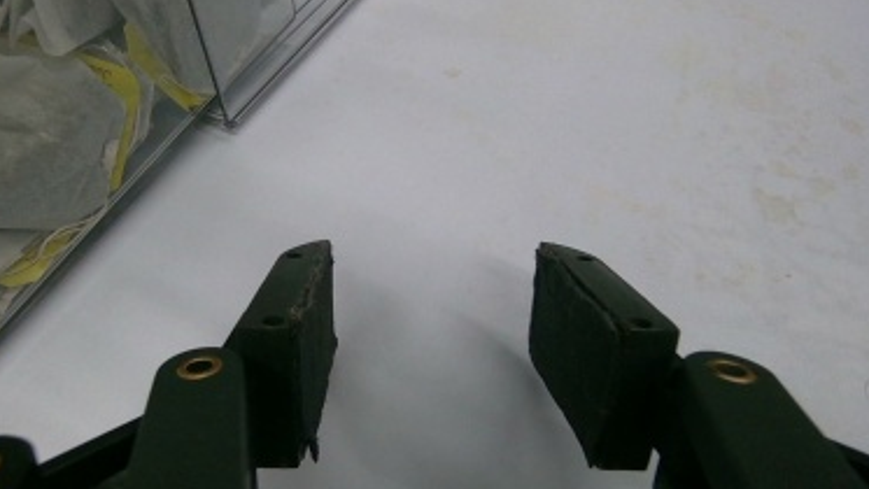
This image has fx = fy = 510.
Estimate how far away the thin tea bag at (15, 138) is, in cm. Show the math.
Physical size ≈ 3.5 cm
Edges: (7, 226), (23, 52)
Size in pixels = √((23 − 7)² + (226 − 52)²) = 175 px
Distance = focal length × physical size / size in pixels = 510 × 3.5 / 175 = 10.2 cm
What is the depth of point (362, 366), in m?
0.112
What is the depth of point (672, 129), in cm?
15.5
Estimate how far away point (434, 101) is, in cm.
15.9
